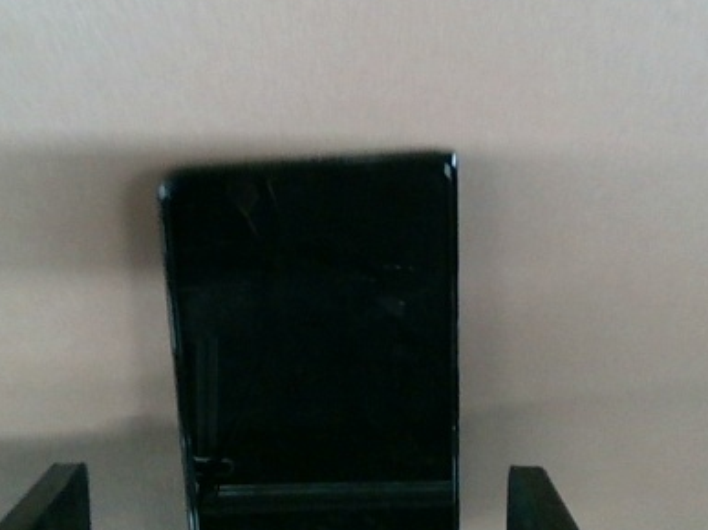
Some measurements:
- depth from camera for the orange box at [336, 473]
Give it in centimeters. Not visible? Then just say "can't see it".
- can't see it
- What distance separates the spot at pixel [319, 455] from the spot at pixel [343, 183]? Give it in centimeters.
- Around 6.3cm.
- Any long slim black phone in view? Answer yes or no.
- Yes.
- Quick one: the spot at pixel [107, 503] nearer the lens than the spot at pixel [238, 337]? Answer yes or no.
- No.
